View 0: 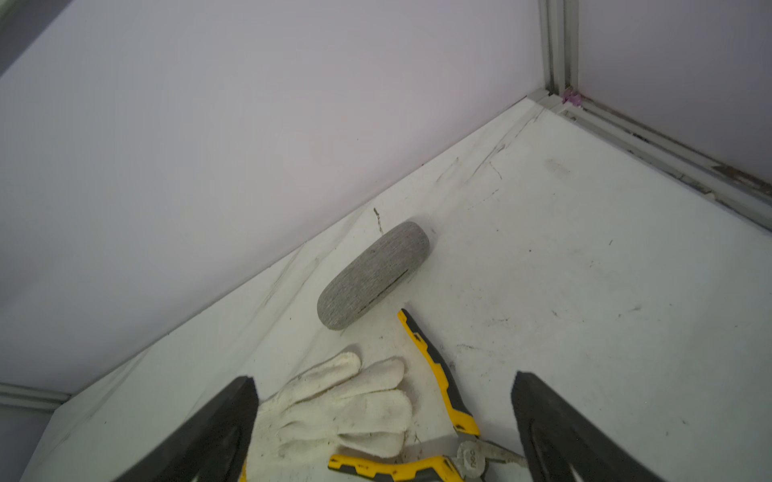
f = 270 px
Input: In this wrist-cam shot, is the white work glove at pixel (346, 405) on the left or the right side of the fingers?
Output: left
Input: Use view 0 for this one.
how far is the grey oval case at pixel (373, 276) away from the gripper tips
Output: 21.8 cm
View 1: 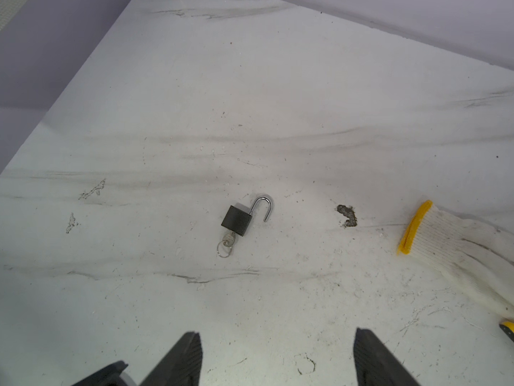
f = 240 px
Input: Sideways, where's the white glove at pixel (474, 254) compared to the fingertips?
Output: right: 22.2 cm
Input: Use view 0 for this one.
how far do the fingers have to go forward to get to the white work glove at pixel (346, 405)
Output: 10.4 cm
